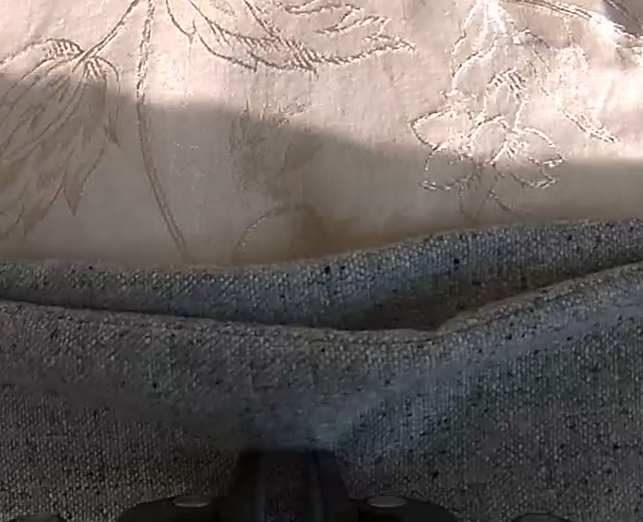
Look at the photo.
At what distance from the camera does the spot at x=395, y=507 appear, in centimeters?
10.0 centimeters.

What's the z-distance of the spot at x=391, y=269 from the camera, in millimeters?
141 millimeters.

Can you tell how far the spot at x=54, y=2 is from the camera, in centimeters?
18.4 centimeters.

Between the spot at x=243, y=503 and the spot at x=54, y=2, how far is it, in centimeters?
15.2 centimeters.

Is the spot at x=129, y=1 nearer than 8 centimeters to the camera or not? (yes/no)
No.

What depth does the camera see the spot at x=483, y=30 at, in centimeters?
17.4 centimeters.

